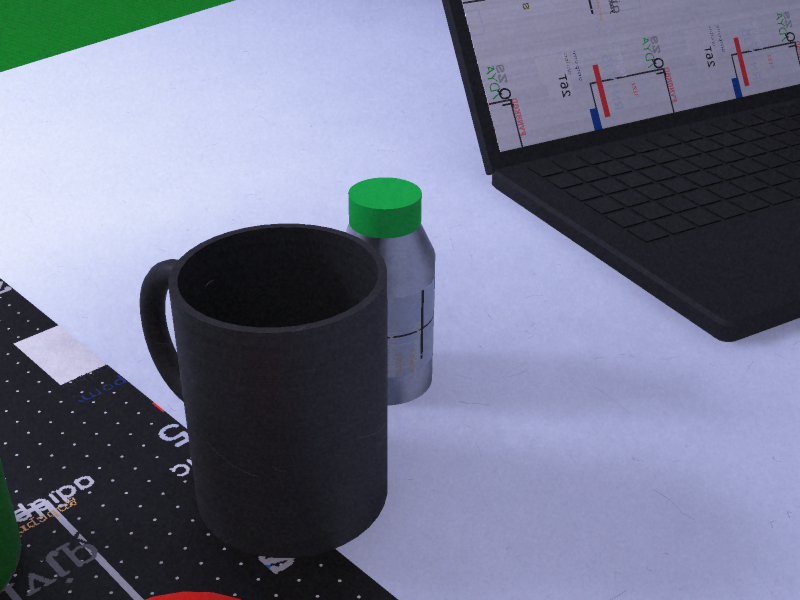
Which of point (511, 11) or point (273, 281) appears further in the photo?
point (511, 11)

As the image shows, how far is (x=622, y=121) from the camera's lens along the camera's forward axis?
2.199 feet

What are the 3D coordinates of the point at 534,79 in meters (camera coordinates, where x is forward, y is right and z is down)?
(0.643, 0.085, -0.140)

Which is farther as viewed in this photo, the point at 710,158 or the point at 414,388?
the point at 710,158

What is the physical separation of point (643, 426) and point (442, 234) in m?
0.191

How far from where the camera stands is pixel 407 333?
42.6cm

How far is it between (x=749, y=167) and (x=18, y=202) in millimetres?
448

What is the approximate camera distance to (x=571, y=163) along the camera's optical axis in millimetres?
634

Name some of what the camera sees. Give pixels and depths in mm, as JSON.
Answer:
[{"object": "mug", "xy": [279, 387], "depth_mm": 325}]

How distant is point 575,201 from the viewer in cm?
59.0

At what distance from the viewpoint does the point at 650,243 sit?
21.53 inches

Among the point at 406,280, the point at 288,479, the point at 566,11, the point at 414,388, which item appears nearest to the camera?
the point at 288,479

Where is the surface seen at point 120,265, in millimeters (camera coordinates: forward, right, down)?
(548, -151, -19)

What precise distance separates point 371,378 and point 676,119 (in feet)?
1.391

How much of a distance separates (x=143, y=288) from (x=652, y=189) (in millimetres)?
333

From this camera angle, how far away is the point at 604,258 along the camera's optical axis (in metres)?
0.549

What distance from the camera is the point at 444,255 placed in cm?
55.9

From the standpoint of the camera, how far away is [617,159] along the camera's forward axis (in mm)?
642
